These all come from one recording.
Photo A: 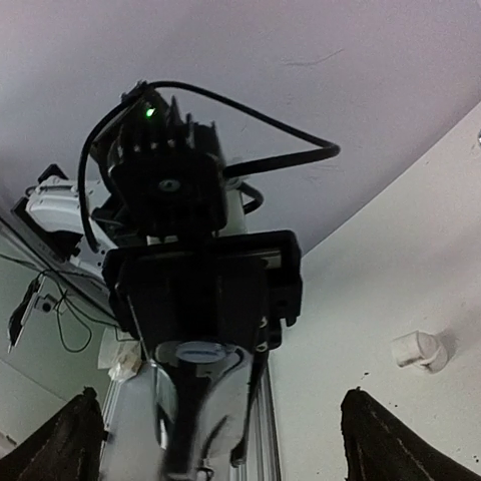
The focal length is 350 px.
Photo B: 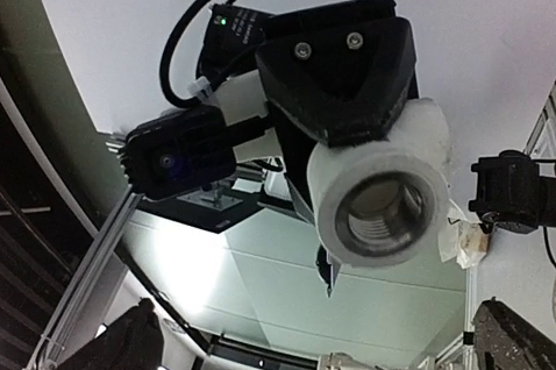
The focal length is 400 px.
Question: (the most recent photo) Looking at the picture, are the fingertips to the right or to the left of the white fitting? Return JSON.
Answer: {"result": "left"}

